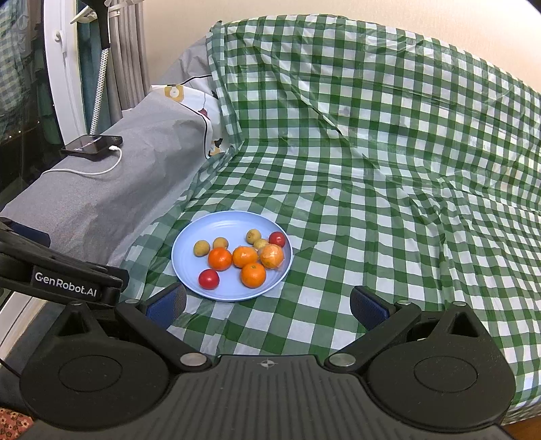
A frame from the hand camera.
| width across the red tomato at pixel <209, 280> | 31 mm |
